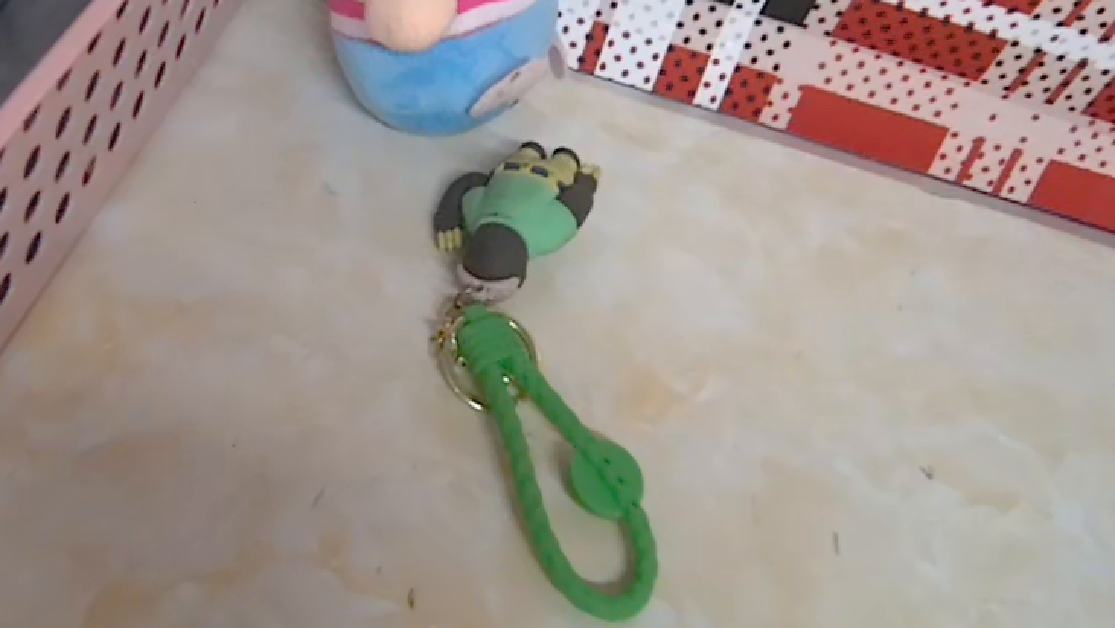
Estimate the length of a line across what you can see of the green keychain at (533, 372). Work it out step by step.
True size ~ 12.9 cm
Edges: (501, 164), (568, 601)
Apparent size = sqrt((568 - 501)**2 + (601 - 164)**2) = 442 px
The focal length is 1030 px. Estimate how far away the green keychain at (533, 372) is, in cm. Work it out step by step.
Depth = focal length * true size / apparent size = 1030 * 12.9 / 442 = 30.1 cm
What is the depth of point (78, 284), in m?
0.30
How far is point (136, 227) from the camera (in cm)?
31.3
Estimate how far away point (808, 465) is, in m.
0.32
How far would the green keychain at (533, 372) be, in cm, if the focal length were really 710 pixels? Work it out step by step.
Depth = focal length * true size / apparent size = 710 * 12.9 / 442 = 20.7 cm
